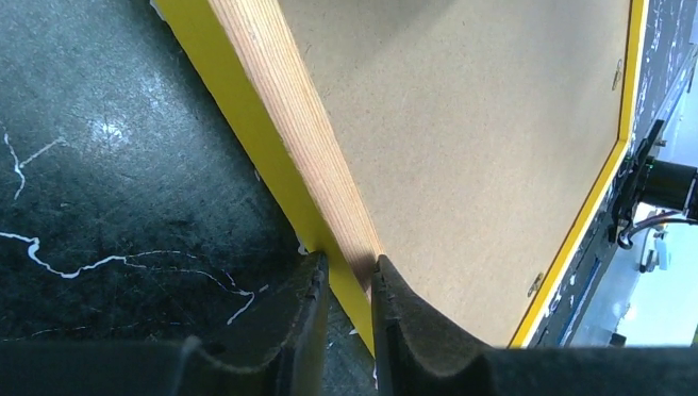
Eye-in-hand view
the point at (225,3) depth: 9.0 cm
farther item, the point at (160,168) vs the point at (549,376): The point at (160,168)
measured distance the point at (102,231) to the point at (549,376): 9.6 cm
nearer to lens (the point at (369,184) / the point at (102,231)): The point at (102,231)
